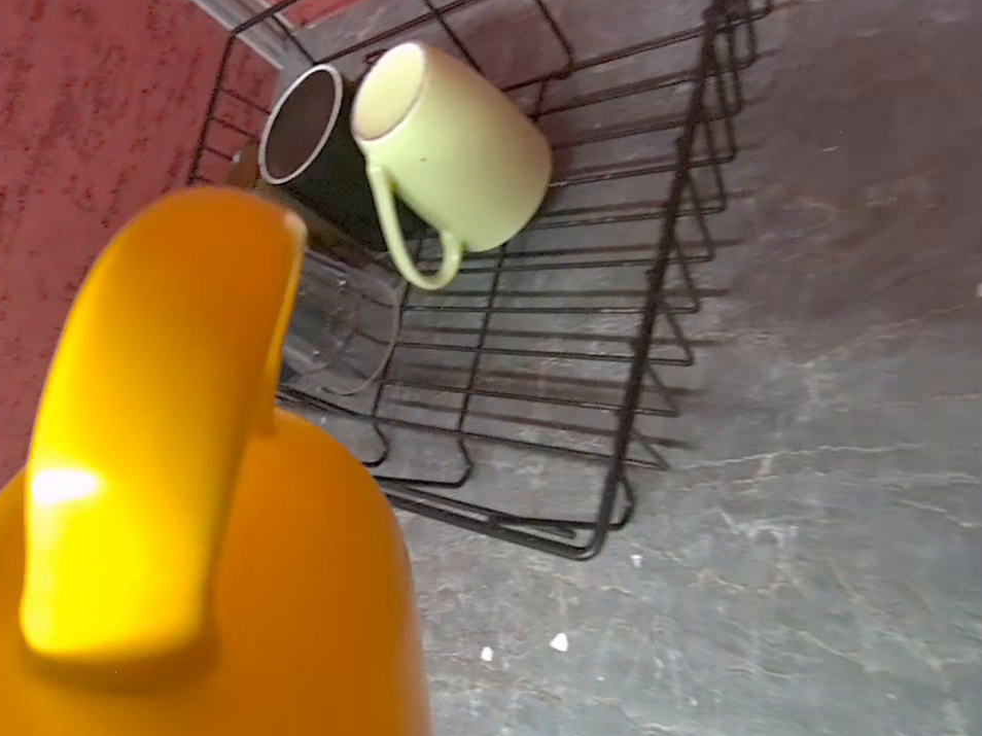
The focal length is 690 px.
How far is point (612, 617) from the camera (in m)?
0.358
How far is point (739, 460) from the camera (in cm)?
33.5
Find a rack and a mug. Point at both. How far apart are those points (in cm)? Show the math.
Rack: at (519, 406), depth: about 43.5 cm
Mug: at (457, 153), depth: about 38.7 cm
Difference across the image: about 13.7 cm
Depth difference = 43.5 - 38.7 = 4.8 cm
Straight-line distance = sqrt(difference across the image^2 + depth difference^2) = sqrt(13.7^2 + 4.8^2) = 14.5 cm
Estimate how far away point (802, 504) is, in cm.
31.2
